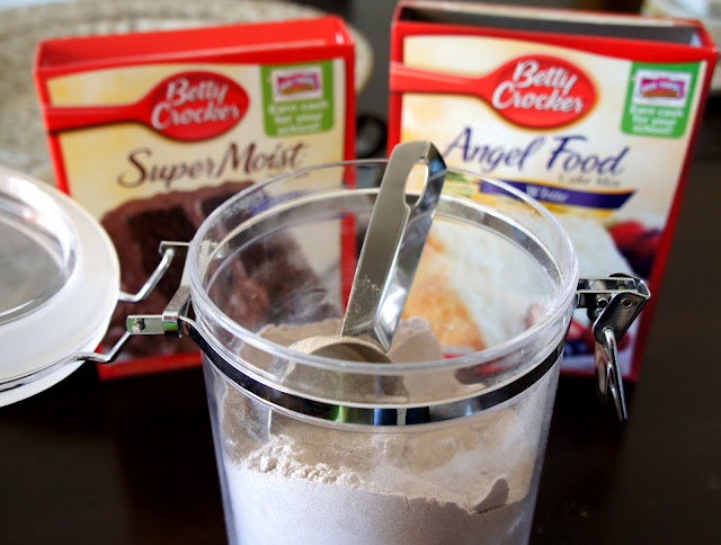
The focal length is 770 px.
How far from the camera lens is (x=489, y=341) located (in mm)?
513

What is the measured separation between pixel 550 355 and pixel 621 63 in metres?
0.22

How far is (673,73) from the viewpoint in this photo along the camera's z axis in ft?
1.54

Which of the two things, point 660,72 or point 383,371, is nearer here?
point 383,371

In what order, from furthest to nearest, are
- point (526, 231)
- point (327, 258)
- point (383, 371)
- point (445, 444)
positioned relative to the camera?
point (327, 258) > point (526, 231) > point (445, 444) > point (383, 371)

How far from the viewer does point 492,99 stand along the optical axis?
50 centimetres

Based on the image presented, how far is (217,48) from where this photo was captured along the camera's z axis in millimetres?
528

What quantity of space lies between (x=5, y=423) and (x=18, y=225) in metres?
0.16

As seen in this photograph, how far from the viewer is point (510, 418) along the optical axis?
0.36m

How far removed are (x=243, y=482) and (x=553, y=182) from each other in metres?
0.29

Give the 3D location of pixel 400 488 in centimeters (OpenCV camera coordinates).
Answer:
(2, 10, 34)

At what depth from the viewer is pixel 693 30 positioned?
497 millimetres

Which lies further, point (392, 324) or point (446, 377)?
point (392, 324)

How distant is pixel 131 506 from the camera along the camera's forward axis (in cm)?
46

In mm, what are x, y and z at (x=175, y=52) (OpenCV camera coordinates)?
(-124, -147, 512)

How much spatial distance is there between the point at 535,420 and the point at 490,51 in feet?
0.78

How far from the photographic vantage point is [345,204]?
48 cm

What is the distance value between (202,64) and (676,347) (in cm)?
40

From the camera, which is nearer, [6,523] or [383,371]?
[383,371]

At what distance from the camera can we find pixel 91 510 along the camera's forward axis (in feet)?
1.51

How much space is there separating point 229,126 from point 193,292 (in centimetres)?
20

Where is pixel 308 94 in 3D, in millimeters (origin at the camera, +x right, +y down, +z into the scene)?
(-35, -120, 513)

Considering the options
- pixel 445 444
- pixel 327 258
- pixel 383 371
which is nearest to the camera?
pixel 383 371
